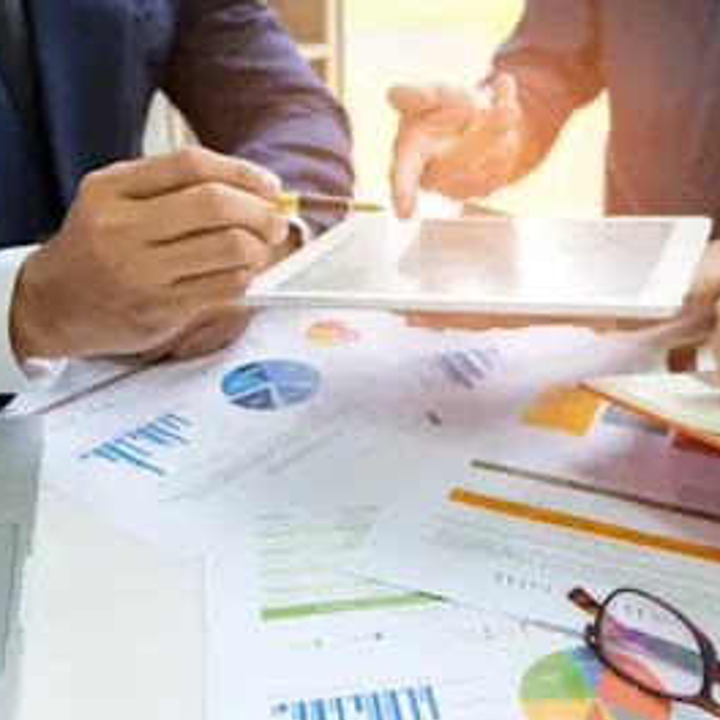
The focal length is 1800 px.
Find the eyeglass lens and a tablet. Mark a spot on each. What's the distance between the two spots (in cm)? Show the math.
Eyeglass lens: pixel (650, 645), depth ~ 69.7 cm
Tablet: pixel (495, 265), depth ~ 85.5 cm
Difference in the image plane ~ 16.6 cm
Depth difference = 85.5 - 69.7 = 15.8 cm
Distance = sqrt(difference in the image plane**2 + depth difference**2) = sqrt(16.6**2 + 15.8**2) = 22.9 cm
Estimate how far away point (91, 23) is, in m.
1.000
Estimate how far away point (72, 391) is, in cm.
89.0
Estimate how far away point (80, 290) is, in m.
0.807
